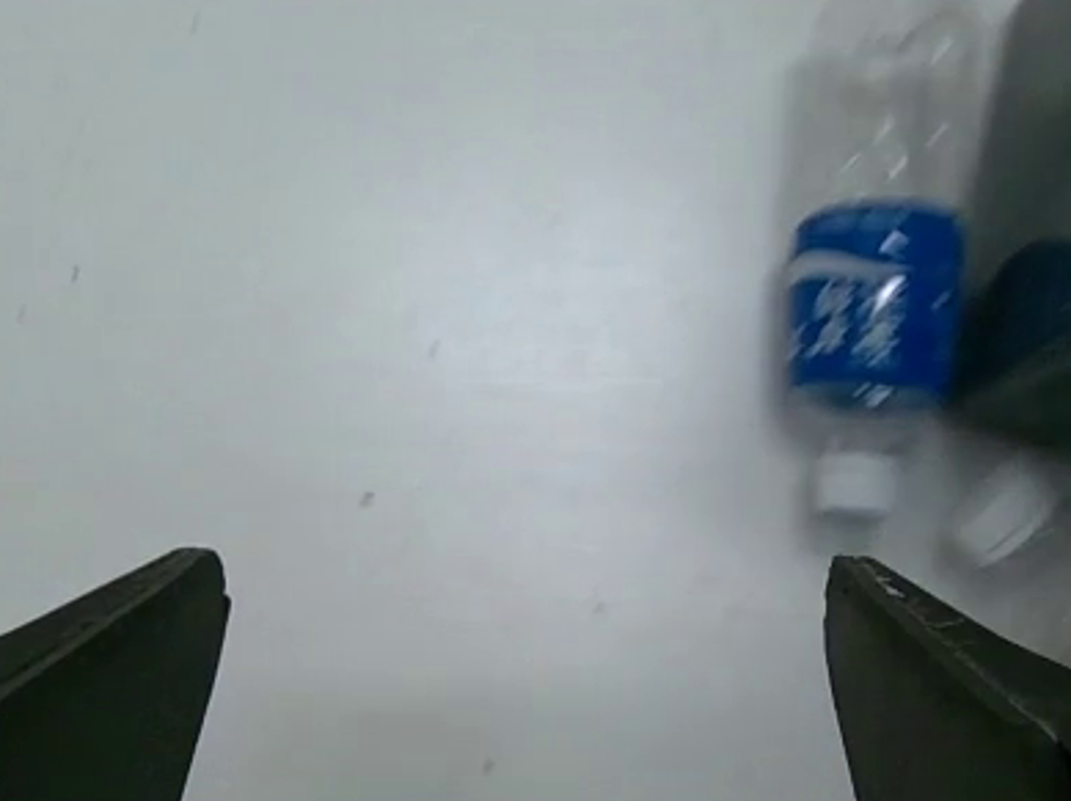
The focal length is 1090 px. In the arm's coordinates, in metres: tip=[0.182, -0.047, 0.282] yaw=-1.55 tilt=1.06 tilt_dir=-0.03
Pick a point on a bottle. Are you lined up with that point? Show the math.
Bottle: at (887, 81)
Spot straight below the gripper: (489, 623)
Offset right in the picture ≈ 0.171 m
Offset up in the picture ≈ 0.233 m
Picture right, in the arm's axes = (cos(yaw), sin(yaw)) = (cos(-1.55), sin(-1.55)) = (0.021, -1.000)
Picture up, in the arm's axes = (-sin(yaw), cos(yaw)) = (1.000, 0.021)
Move = offset right × picture right + offset up × picture up = 0.171 × (0.021, -1.000) + 0.233 × (1.000, 0.021) = (0.237, -0.166) m
Target = tip + move = (0.182, -0.047) + (0.237, -0.166) = (0.419, -0.213) m
Length of the move = √(0.237² + (-0.166)²) = 0.289 m
Lined up (within 0.02 m)? 0.289 ≥ 0.02, so no
